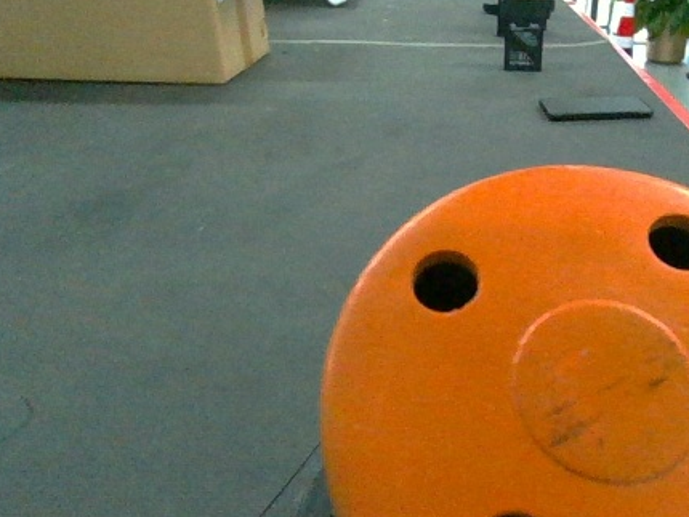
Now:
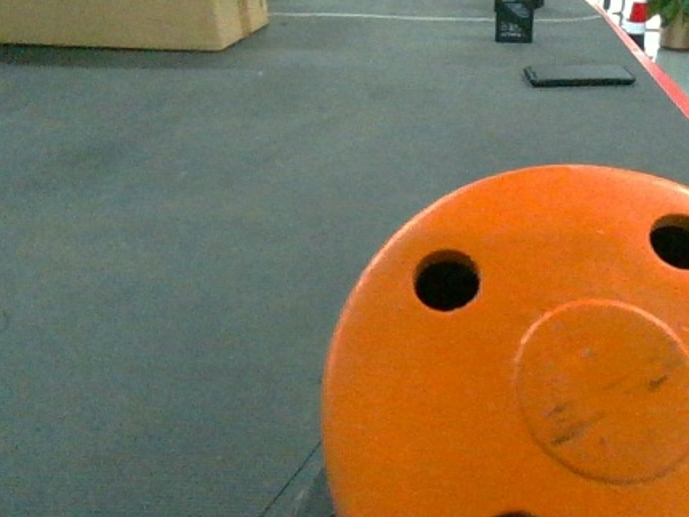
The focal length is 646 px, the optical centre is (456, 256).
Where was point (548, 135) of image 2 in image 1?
hidden
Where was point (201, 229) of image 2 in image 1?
[226, 292]
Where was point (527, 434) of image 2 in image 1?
moved
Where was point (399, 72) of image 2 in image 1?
[411, 106]
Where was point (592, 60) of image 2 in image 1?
[605, 90]
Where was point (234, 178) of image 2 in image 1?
[255, 230]
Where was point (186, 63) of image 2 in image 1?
[190, 97]
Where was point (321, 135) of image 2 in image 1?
[339, 178]
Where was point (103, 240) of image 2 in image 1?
[124, 307]
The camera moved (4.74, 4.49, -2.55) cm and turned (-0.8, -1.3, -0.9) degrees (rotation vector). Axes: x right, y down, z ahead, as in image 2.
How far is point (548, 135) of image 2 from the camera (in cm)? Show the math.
Same point in image 1: hidden, so can't triangulate
Depth ≈ 82.4 cm
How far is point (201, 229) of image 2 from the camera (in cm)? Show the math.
Same point in image 1: (226, 292)
Lens distortion: small
Without the rotation = (226, 292) rotated by (0.8, 1.3, 0.9) degrees = (242, 279)
Disparity in y = 279 - 229 = 50 px
Pixels from centre = 279 - 256 = 23 px
Depth = (focal length · move down - pixels from centre · move ahead) / disparity = (646 · 4.49 - 23 · (-2.55)) / 50 = (2900.54 - (-58.65)) / 50 = 2959.19 / 50 = 59.2 cm
